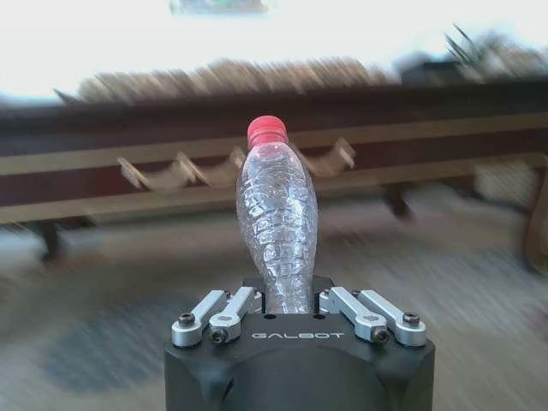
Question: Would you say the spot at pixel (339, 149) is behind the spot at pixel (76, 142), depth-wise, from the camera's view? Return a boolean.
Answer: true

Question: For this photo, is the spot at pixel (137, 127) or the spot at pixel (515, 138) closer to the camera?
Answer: the spot at pixel (137, 127)

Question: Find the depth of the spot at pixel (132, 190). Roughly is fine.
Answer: 26 inches

